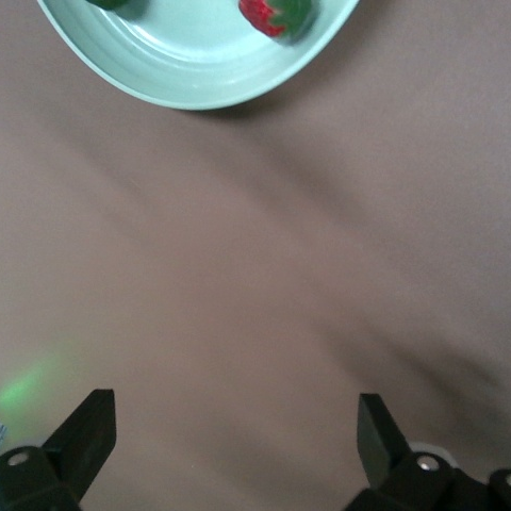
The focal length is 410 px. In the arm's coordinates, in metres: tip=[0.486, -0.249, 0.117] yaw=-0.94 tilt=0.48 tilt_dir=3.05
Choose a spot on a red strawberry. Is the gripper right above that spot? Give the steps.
Red strawberry: pixel (277, 18)
Where the gripper would land: (307, 277)
Offset right in the picture ≈ -0.010 m
Offset up in the picture ≈ 0.146 m
Picture right, in the arm's axes = (cos(yaw), sin(yaw)) = (cos(-0.94), sin(-0.94)) = (0.590, -0.808)
Picture up, in the arm's axes = (-sin(yaw), cos(yaw)) = (0.808, 0.590)
Move = offset right × picture right + offset up × picture up = -0.010 × (0.590, -0.808) + 0.146 × (0.808, 0.590) = (0.112, 0.094) m
Target = tip + move = (0.486, -0.249) + (0.112, 0.094) = (0.598, -0.155) m
Distance to move = √(0.112² + 0.094²) = 0.146 m
Lined up (within 0.02 m)? 0.146 ≥ 0.02, so no
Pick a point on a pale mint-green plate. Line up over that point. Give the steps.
Pale mint-green plate: pixel (176, 53)
Where the gripper would land: (307, 277)
Offset right in the picture ≈ -0.075 m
Offset up in the picture ≈ 0.134 m
Picture right, in the arm's axes = (cos(yaw), sin(yaw)) = (cos(-0.94), sin(-0.94)) = (0.590, -0.808)
Picture up, in the arm's axes = (-sin(yaw), cos(yaw)) = (0.808, 0.590)
Move = offset right × picture right + offset up × picture up = -0.075 × (0.590, -0.808) + 0.134 × (0.808, 0.590) = (0.064, 0.140) m
Target = tip + move = (0.486, -0.249) + (0.064, 0.140) = (0.550, -0.109) m
Distance to move = √(0.064² + 0.140²) = 0.154 m
Lined up already (within 0.02 m)? 0.154 ≥ 0.02, so no
